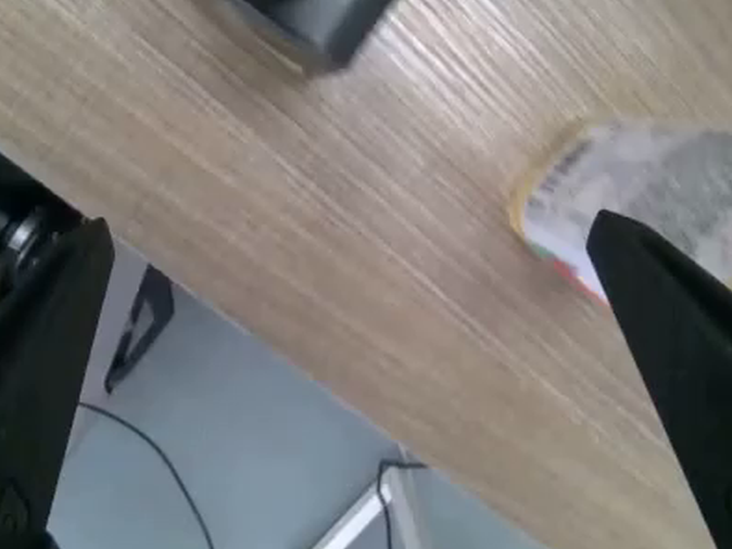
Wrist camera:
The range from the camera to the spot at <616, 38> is 23.6 cm.
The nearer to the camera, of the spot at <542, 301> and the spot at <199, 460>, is the spot at <542, 301>.
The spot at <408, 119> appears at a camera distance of 23.2 cm.
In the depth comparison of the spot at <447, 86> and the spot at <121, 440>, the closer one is the spot at <447, 86>.
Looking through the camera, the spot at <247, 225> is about 23.5 cm away.
